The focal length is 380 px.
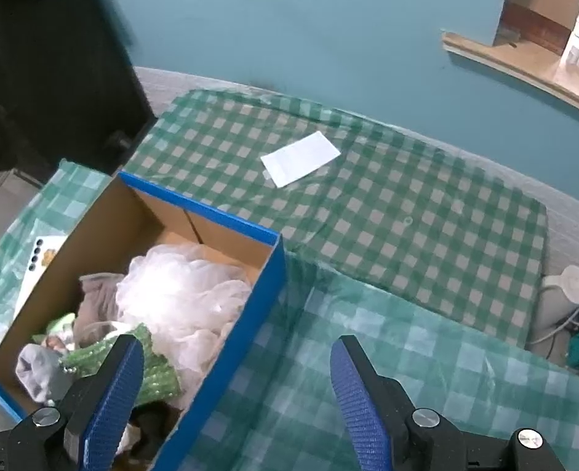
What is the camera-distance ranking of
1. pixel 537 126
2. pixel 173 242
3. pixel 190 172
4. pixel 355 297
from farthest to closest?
pixel 190 172
pixel 537 126
pixel 173 242
pixel 355 297

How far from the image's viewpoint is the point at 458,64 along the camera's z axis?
722mm

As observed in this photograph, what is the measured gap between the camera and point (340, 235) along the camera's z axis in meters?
0.88

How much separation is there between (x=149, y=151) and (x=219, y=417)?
865 millimetres

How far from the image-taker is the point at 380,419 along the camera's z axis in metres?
0.08

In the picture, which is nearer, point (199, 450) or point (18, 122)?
point (199, 450)

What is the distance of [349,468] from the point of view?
0.36 m

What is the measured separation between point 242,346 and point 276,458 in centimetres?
13.4

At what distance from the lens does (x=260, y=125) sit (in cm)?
107.6

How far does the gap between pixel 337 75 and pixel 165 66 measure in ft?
2.01

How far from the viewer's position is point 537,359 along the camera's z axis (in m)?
0.40

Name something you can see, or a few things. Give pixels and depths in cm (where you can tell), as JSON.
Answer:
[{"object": "white mesh puff", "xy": [180, 287]}, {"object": "green sparkly cloth", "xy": [155, 373], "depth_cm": 31.3}, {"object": "white paper", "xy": [301, 159], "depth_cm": 100.1}]

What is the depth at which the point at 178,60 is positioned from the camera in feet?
3.62

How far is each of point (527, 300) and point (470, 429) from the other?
0.53m

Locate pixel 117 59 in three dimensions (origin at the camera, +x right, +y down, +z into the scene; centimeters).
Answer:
(-57.8, -62.4, 112.4)

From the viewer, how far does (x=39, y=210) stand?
0.54 meters

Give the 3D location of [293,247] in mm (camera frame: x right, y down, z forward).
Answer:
(10, 26, 866)

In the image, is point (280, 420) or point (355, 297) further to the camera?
point (355, 297)
